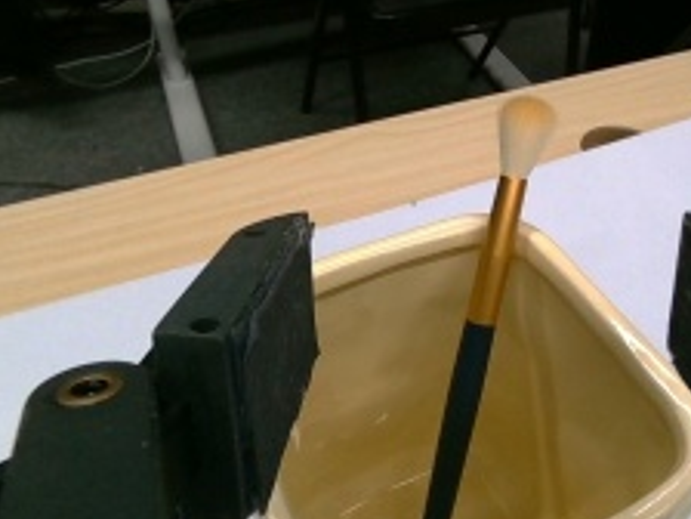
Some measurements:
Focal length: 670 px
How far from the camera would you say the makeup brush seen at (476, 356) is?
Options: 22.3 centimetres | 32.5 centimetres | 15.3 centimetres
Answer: 15.3 centimetres
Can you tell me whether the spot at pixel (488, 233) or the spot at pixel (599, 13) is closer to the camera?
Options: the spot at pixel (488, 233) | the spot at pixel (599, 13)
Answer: the spot at pixel (488, 233)
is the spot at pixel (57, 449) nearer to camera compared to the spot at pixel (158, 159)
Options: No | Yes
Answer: Yes
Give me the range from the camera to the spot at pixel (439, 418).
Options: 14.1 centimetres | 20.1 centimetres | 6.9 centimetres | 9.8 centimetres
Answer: 20.1 centimetres
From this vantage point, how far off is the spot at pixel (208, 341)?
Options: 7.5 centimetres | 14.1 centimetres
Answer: 7.5 centimetres
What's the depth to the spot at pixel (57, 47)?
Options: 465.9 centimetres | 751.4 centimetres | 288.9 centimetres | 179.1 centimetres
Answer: 179.1 centimetres
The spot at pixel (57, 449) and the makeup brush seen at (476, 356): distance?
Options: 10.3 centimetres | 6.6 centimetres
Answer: 10.3 centimetres
